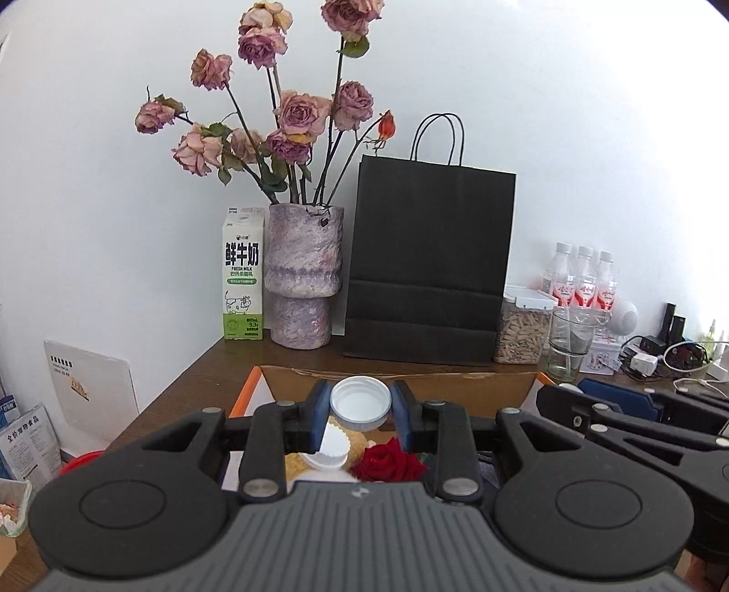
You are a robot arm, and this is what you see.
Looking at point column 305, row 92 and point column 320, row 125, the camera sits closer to point column 320, row 125.
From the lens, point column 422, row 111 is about 559 millimetres away.
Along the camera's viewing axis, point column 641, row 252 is 594 millimetres out.
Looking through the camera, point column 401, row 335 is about 551 millimetres away.
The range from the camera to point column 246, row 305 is 574 millimetres.
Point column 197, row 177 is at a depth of 610 millimetres.
